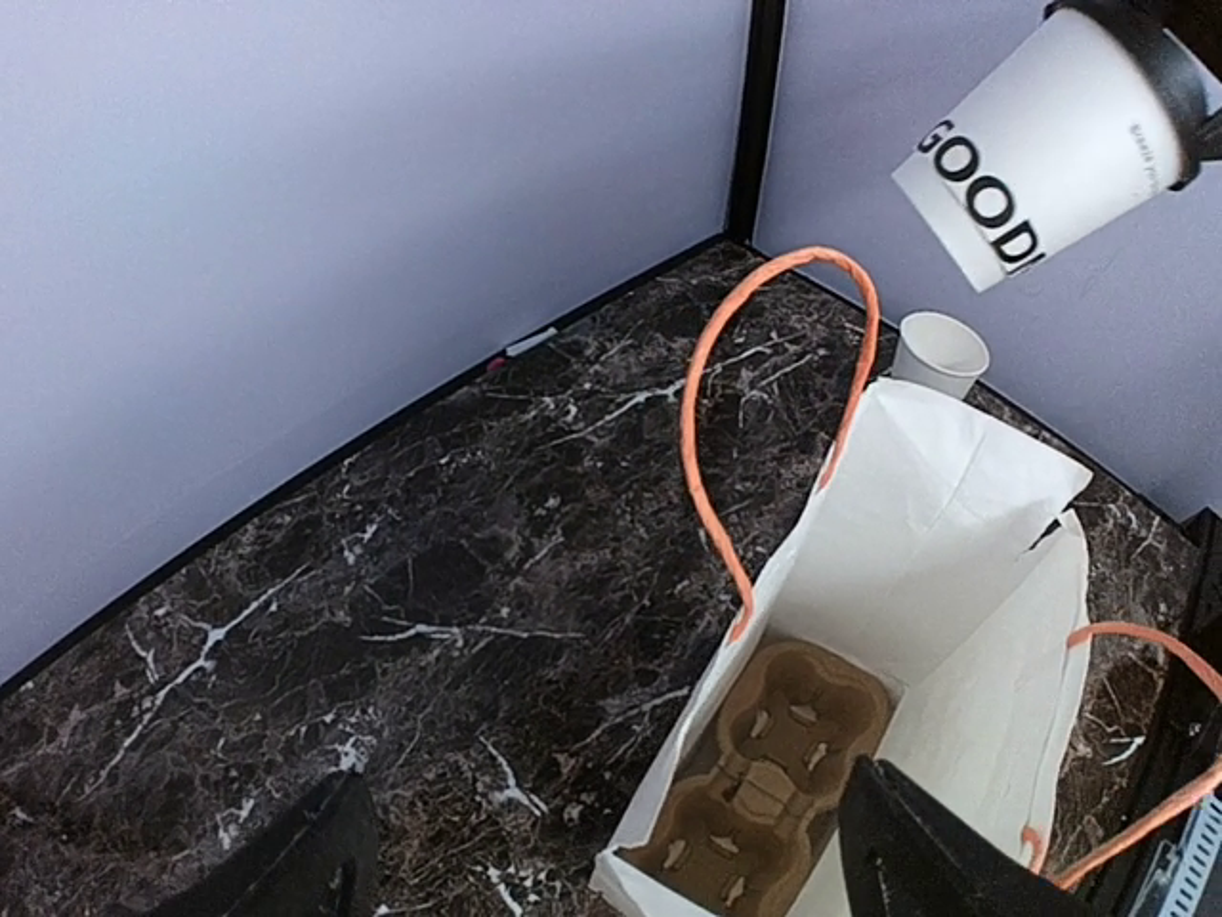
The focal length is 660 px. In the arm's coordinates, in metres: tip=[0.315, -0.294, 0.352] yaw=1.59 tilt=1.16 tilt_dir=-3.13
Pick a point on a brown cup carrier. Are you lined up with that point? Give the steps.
Brown cup carrier: at (739, 831)
Where the gripper would land if it went straight down: (602, 912)
Gap right in the image ≈ 0.086 m
Gap up in the image ≈ 0.047 m
Image right, in the arm's axes = (cos(yaw), sin(yaw)) = (cos(1.59), sin(1.59)) = (-0.019, 1.000)
Image up, in the arm's axes = (-sin(yaw), cos(yaw)) = (-1.000, -0.019)
Move = gap right × image right + gap up × image up = 0.086 × (-0.019, 1.000) + 0.047 × (-1.000, -0.019) = (-0.049, 0.085) m
New position = tip + move = (0.315, -0.294) + (-0.049, 0.085) = (0.266, -0.209) m
Distance to move = √((-0.049)² + 0.085²) = 0.098 m
Lined up (within 0.02 m)? 0.098 ≥ 0.02, so no
